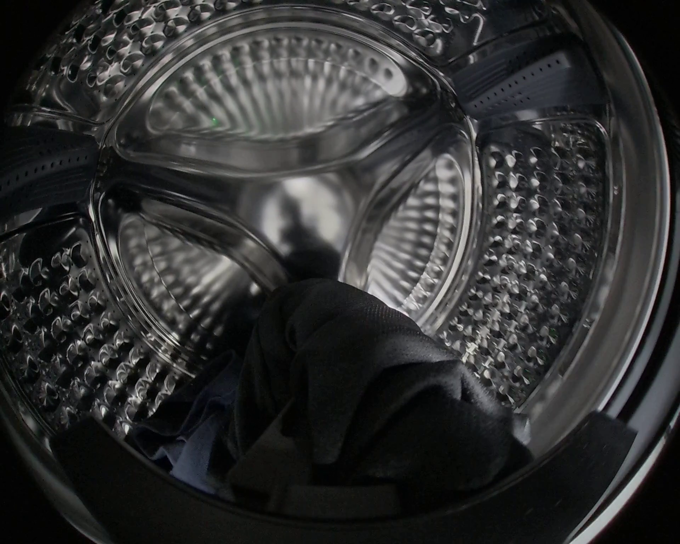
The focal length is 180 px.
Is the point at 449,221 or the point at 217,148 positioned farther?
the point at 449,221

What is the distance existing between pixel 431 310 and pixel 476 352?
0.342 ft

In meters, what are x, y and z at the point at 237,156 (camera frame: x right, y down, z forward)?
(-0.089, -0.099, 0.130)

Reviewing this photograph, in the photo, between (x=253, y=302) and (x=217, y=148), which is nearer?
(x=217, y=148)

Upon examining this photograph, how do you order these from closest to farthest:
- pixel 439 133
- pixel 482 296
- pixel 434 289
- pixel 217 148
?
pixel 217 148 < pixel 439 133 < pixel 482 296 < pixel 434 289

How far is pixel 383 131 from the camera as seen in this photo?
154mm

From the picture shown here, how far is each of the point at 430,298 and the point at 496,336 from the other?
127mm

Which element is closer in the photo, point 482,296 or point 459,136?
point 459,136

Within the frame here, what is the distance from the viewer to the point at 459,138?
0.609 ft

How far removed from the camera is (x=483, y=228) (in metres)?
0.231

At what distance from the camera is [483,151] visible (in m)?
0.185

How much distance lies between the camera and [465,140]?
189mm

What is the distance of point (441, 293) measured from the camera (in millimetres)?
291

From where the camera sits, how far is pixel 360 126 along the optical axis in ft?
0.481

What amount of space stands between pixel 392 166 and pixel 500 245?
0.192 m

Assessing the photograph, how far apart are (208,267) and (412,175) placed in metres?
0.241

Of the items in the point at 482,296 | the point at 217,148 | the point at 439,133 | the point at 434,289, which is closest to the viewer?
the point at 217,148

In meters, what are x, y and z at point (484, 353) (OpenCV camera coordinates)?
(0.197, 0.113, 0.196)

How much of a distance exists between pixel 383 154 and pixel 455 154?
0.406 feet

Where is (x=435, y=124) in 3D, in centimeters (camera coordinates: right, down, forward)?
(11.8, -18.0, 17.1)

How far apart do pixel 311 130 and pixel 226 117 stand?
0.250ft

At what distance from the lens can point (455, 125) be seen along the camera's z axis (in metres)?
0.176

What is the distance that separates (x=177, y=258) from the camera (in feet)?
0.500
